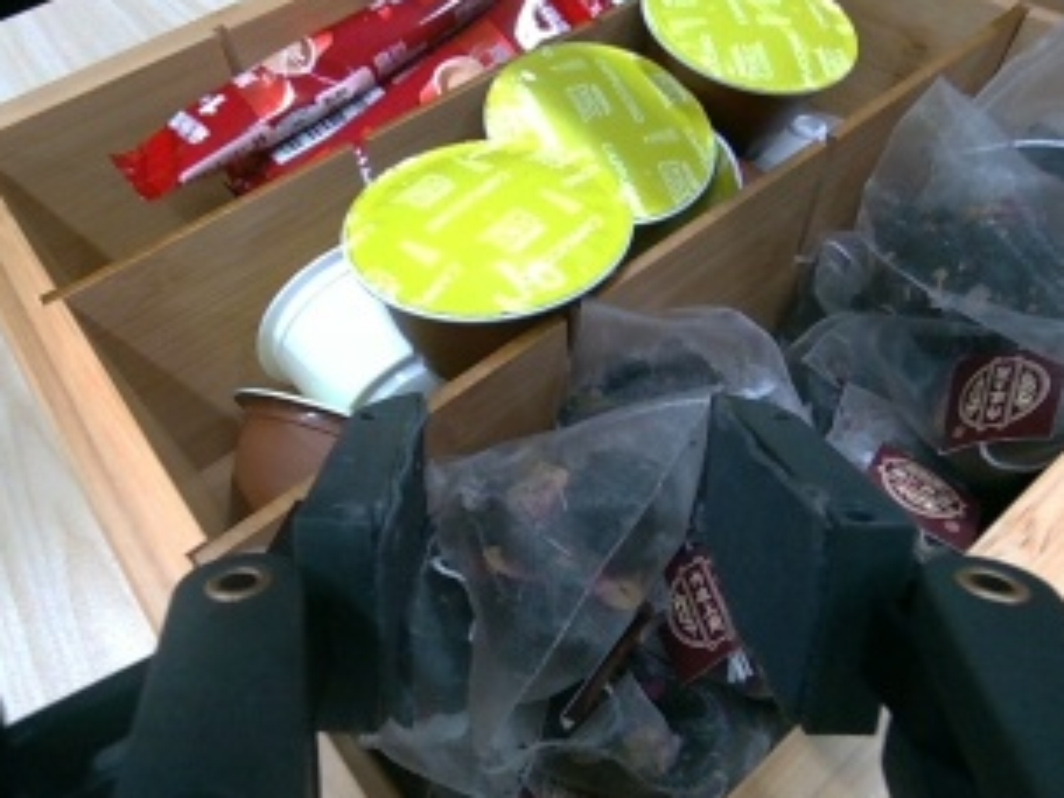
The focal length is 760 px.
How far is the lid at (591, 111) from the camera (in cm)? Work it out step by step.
Real size: about 5.2 cm
Endpoints: (510, 65), (708, 177)
Size in pixels = sqrt((708 - 510)^2 + (177 - 65)^2) = 227 px
Depth = focal length * real size / size in pixels = 760 * 5.2 / 227 = 17.4 cm
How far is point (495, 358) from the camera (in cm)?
12.7
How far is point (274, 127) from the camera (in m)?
0.177
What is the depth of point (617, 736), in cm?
11.8
